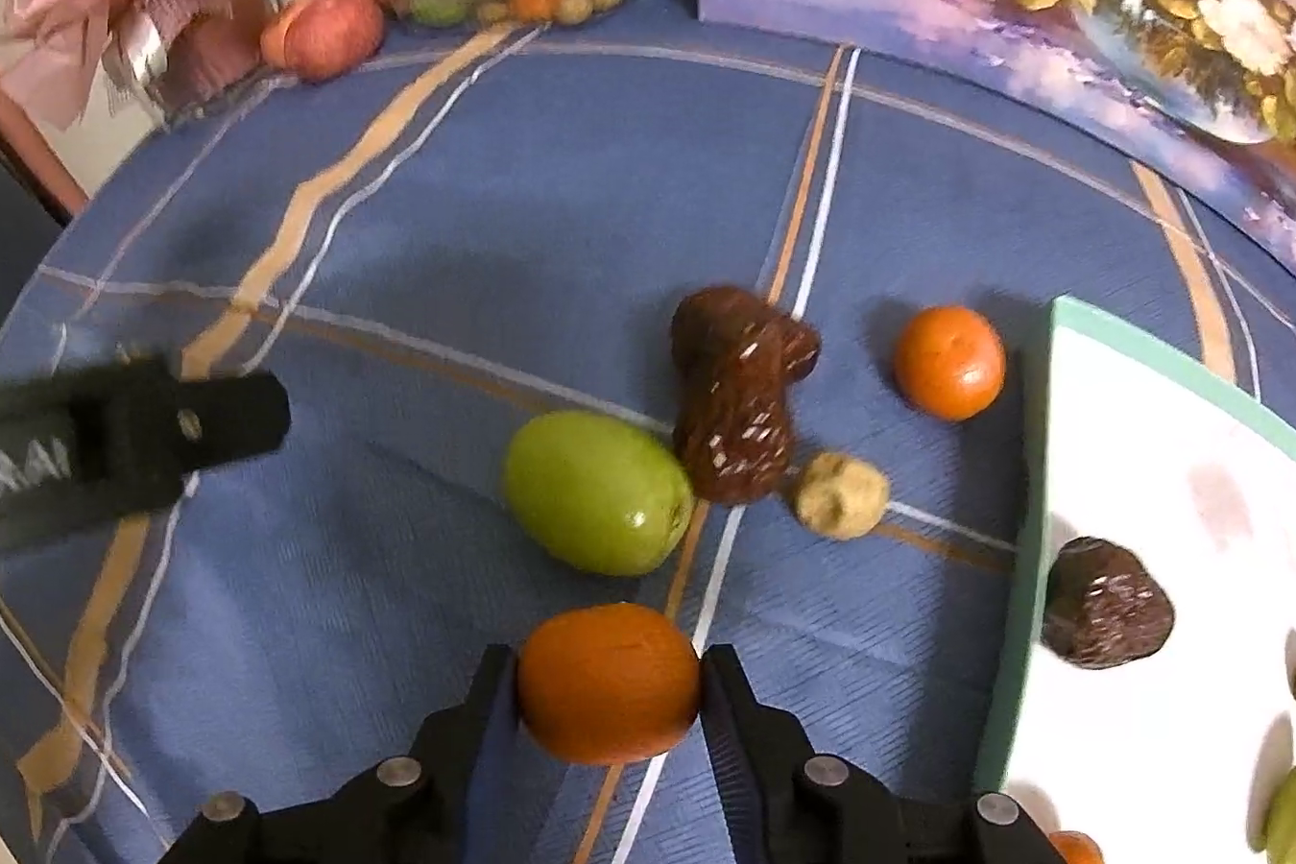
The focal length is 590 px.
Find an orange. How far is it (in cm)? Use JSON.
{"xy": [607, 684], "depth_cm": 10.2}
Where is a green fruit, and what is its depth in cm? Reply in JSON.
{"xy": [596, 506], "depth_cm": 13.8}
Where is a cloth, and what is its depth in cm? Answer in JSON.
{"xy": [435, 254], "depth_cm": 21.5}
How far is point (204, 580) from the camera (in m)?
0.179
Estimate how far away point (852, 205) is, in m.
0.197
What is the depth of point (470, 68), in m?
0.276
